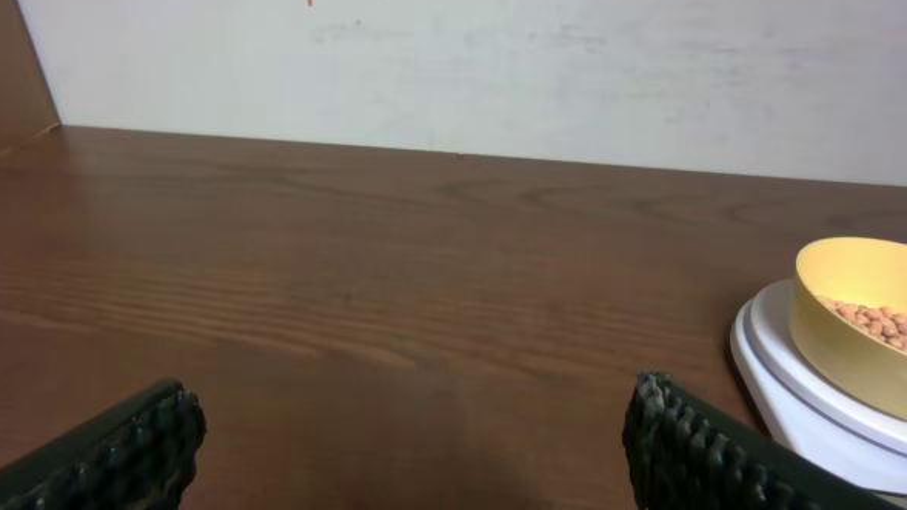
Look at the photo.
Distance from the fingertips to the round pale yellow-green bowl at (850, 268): 34.4cm.
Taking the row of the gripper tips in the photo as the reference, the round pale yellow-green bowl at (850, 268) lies above it.
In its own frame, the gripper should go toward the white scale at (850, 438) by 22.4cm right and 13.6cm down.
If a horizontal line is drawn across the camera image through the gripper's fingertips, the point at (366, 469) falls below it.
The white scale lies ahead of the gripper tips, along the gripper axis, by 11.4cm.
